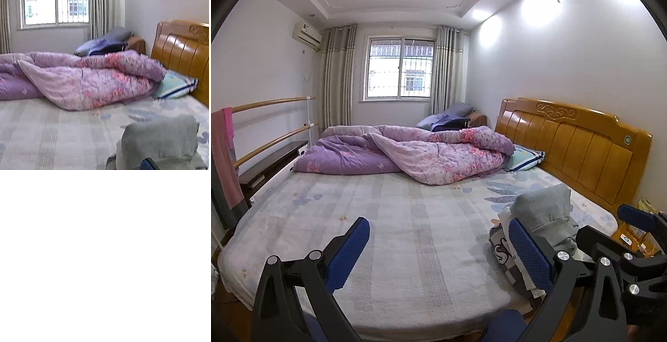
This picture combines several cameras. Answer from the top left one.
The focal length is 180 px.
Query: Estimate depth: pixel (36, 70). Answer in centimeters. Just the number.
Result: 114
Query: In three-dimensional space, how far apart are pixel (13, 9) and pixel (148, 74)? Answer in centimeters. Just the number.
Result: 296
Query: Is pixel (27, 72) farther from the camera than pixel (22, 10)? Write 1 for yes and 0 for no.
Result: 0
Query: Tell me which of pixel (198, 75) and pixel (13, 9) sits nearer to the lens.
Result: pixel (198, 75)
